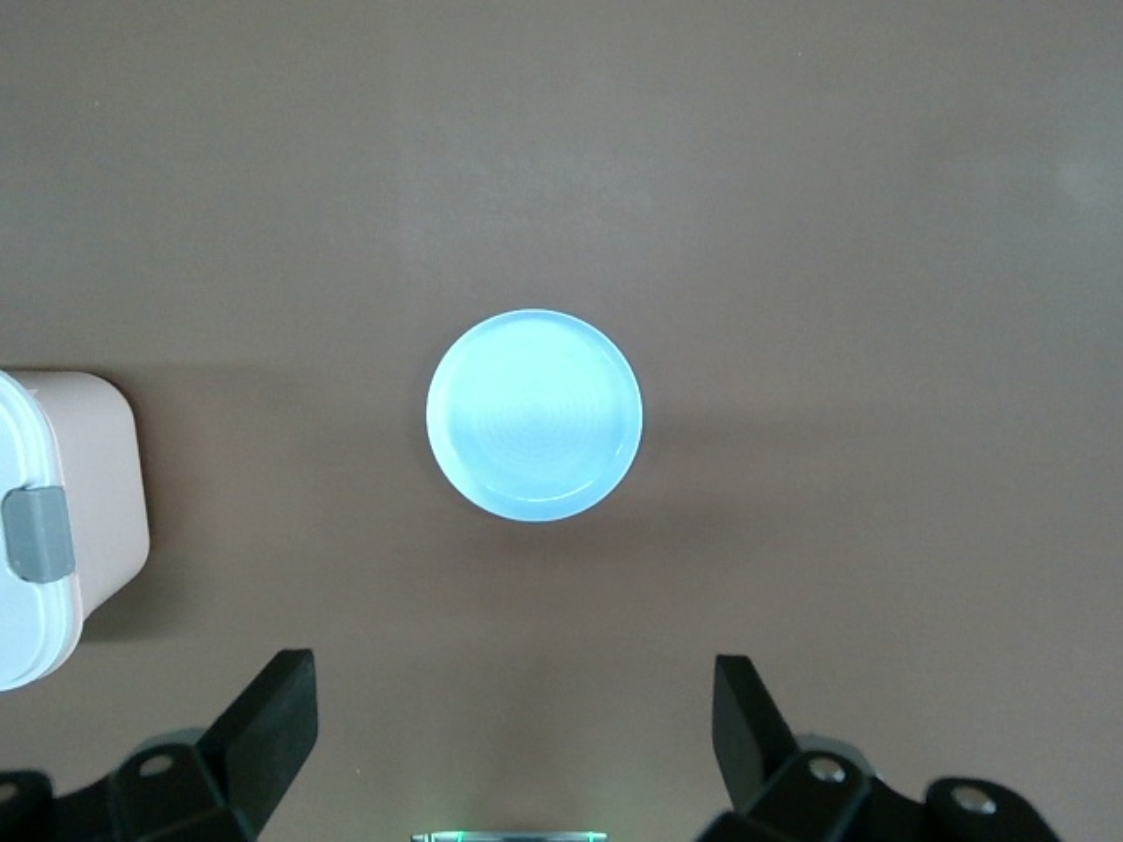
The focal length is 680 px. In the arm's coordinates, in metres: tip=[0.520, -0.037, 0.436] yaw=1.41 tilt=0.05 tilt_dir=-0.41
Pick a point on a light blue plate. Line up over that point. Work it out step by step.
Light blue plate: at (536, 411)
Going straight down, the gripper lands at: (554, 410)
Error right in the image ~ -0.016 m
Error up in the image ~ -0.001 m
Image right, in the arm's axes = (cos(yaw), sin(yaw)) = (cos(1.41), sin(1.41)) = (0.160, 0.987)
Image up, in the arm's axes = (-sin(yaw), cos(yaw)) = (-0.987, 0.160)
Move = error right * image right + error up * image up = -0.016 * (0.160, 0.987) + (-0.001) * (-0.987, 0.160) = (-0.002, -0.016) m
Goal = tip + move = (0.520, -0.037) + (-0.002, -0.016) = (0.518, -0.053) m
Length of the move = sqrt((-0.002)**2 + (-0.016)**2) = 0.016 m
Lined up before moving (within 0.02 m)? 0.016 < 0.02, so yes
